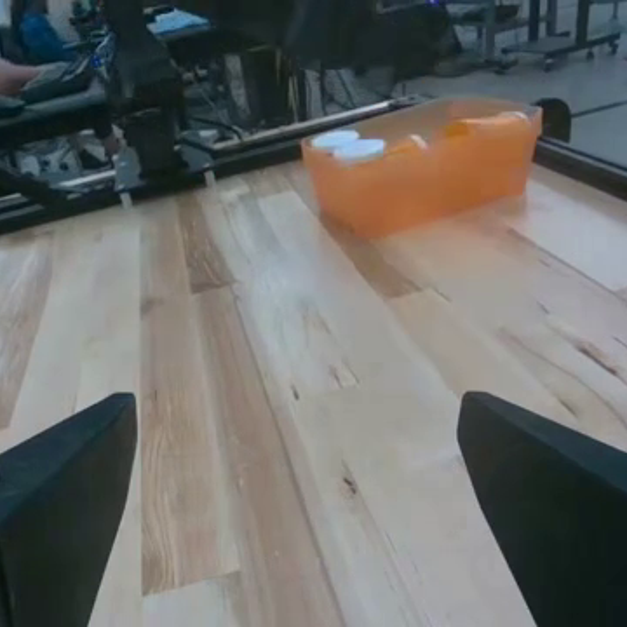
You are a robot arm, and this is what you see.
Query: Sideways, where's the orange basket located at (x=431, y=159) compared to the fingertips in cm?
Result: Taken left-right from the claw, the orange basket located at (x=431, y=159) is located 14.5 cm to the right.
Query: Determine if the end effector, advanced 30 cm along its pointing direction, would still be short of the orange basket located at (x=431, y=159). Write 1 for yes and 0 for no.
Result: 1
Query: What's the image-vertical offset of the orange basket located at (x=431, y=159) from the gripper's line in the wrist camera in cm?
Result: Relative to where the jaws point in the wrist view, the orange basket located at (x=431, y=159) is 1.4 cm up.
